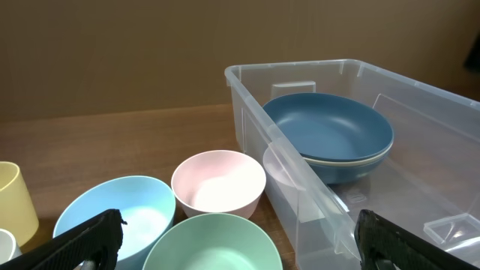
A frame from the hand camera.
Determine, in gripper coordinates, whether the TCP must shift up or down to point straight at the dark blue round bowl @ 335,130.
Down
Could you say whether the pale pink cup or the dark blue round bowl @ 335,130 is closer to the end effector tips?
The pale pink cup
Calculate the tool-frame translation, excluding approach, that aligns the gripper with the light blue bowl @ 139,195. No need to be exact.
Left 13 centimeters, down 13 centimeters
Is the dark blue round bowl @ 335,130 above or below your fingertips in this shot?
Above
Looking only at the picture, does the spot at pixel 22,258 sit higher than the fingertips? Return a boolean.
False
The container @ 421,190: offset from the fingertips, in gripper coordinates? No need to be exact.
Right 26 centimeters, down 15 centimeters, forward 21 centimeters
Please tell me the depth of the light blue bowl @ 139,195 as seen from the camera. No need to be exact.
31 centimeters
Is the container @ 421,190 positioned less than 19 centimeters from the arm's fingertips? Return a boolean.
False
